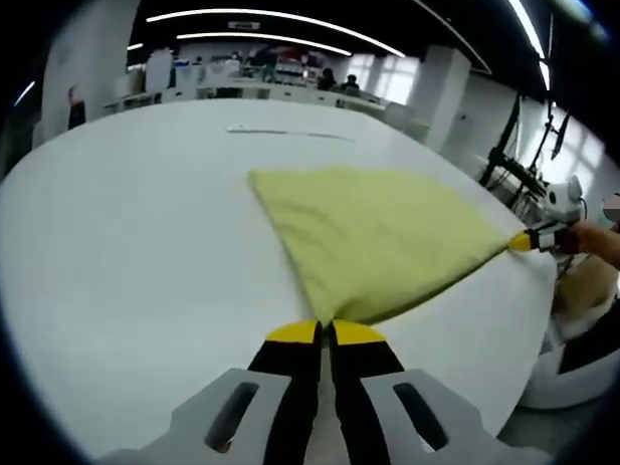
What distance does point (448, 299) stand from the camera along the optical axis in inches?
6.06

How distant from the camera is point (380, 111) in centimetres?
258.9

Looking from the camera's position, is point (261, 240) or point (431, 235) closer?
point (261, 240)

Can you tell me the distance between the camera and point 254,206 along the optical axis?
0.681 feet

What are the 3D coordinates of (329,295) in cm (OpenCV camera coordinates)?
(1.2, 4.2, 13.7)

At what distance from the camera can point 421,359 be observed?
0.111 metres

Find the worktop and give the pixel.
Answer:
(134, 225)

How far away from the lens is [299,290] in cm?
14.4

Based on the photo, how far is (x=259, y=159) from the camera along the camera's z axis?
295 millimetres

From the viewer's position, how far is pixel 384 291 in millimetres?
147

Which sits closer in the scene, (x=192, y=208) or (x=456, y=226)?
(x=192, y=208)

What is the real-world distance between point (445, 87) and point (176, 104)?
4.224 m

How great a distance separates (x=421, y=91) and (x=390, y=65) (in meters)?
1.500

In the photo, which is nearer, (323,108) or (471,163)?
(323,108)

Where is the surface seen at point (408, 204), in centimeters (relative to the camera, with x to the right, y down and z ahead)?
(13.2, -3.8, 26.5)

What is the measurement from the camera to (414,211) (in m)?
0.253

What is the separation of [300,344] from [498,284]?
24.9 centimetres

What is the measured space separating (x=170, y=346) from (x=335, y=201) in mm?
206
